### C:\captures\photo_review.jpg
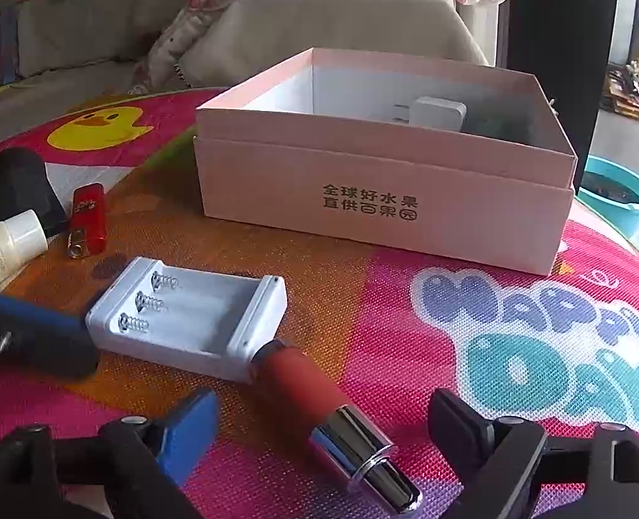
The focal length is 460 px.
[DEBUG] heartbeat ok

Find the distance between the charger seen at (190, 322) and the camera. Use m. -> 0.184 meters
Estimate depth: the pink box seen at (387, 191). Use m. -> 0.227 meters
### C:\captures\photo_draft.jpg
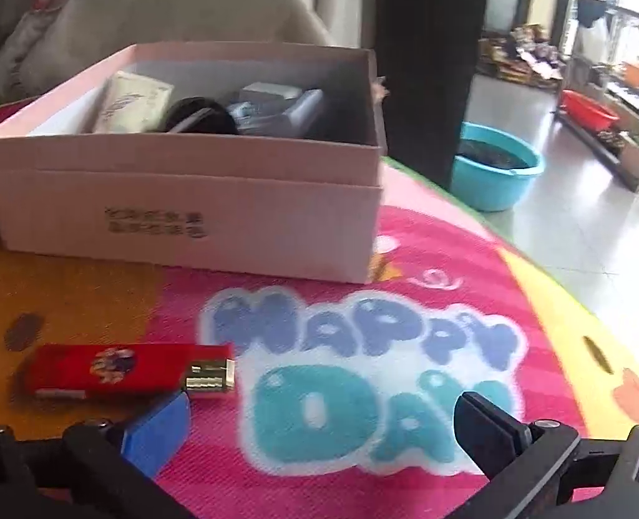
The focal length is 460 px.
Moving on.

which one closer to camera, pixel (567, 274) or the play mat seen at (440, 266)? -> the play mat seen at (440, 266)
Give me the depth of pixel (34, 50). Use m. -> 0.410 meters
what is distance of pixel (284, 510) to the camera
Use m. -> 0.129 meters
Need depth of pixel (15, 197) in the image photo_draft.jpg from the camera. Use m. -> 0.197 meters
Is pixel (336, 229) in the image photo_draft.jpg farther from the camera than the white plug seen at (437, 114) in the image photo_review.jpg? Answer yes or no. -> no
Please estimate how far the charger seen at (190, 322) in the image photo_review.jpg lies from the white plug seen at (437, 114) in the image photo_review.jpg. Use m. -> 0.267 meters
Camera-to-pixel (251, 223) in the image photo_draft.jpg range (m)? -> 0.199 meters
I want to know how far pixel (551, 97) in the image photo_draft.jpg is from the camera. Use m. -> 2.671 meters
